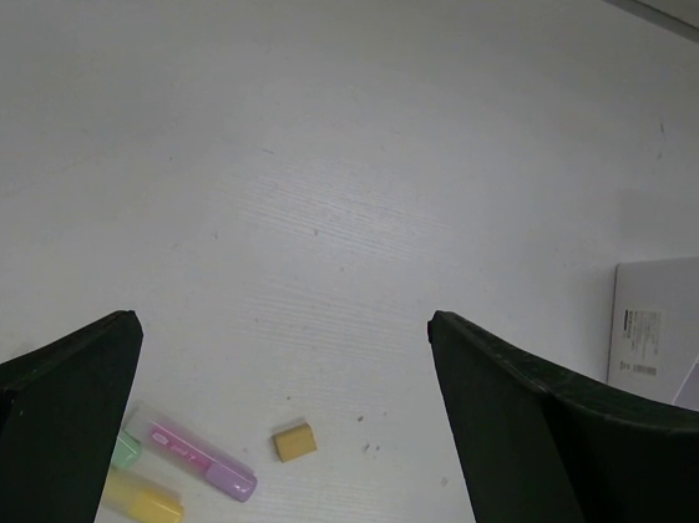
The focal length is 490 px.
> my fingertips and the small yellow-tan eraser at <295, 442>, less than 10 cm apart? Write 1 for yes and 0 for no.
0
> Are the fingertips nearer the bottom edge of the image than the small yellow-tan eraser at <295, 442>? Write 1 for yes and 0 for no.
0
